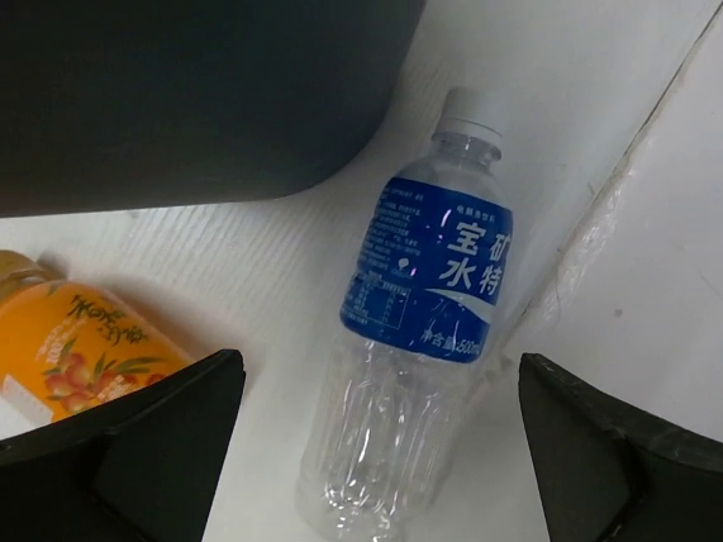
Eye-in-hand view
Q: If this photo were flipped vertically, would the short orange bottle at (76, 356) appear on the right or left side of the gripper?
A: left
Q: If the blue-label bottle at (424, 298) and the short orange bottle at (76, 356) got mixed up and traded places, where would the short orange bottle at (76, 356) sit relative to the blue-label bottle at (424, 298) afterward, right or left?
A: right
